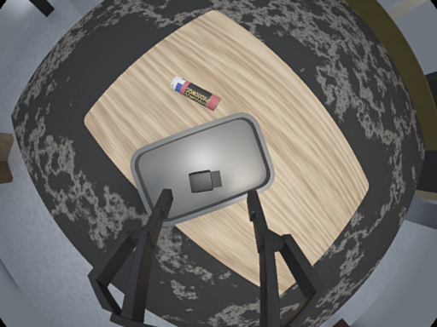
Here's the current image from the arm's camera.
Q: Tell me the distance between the camera and the plug at pixel (205,180).
A: ~21.2cm
Q: Tell me the distance between the camera and the surface at (245,159).
A: ~22.9cm
Q: Tell me the distance between the camera and the tray at pixel (199,153).
A: ~22.3cm
Q: Tell me the distance between the camera and the surface at (278,6).
A: ~23.0cm
